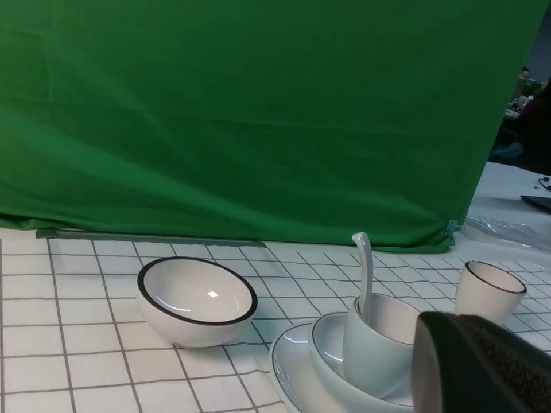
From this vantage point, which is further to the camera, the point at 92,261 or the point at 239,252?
the point at 239,252

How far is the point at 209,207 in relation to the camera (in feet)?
2.231

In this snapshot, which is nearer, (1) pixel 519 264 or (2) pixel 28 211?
(2) pixel 28 211

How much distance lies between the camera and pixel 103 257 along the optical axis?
0.568 metres

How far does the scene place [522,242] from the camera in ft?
3.625

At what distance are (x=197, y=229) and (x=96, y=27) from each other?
0.271m

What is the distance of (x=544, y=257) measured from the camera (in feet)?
3.435

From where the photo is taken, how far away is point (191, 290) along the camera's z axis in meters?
0.509

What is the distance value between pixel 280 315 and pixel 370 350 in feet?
0.510

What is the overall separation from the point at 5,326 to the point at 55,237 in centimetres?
16.3

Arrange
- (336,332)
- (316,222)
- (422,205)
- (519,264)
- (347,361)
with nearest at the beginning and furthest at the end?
(347,361) < (336,332) < (316,222) < (422,205) < (519,264)

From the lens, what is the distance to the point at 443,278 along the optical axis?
31.68 inches

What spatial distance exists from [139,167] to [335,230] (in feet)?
1.043

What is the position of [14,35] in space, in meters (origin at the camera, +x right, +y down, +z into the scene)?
(-0.261, -0.172, 0.517)

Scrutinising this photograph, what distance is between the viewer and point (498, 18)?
763mm

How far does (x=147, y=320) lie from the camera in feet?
1.473

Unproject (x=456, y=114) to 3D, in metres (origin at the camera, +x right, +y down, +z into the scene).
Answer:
(0.276, -0.141, 0.806)

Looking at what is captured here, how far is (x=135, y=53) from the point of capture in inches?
22.47

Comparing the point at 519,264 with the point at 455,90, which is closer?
the point at 455,90

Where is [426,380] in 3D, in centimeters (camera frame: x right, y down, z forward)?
(3.0, 3.5, 10.4)

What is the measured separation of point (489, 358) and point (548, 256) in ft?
3.643

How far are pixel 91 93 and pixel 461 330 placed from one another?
1.777 ft

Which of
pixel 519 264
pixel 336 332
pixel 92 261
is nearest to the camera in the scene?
pixel 336 332
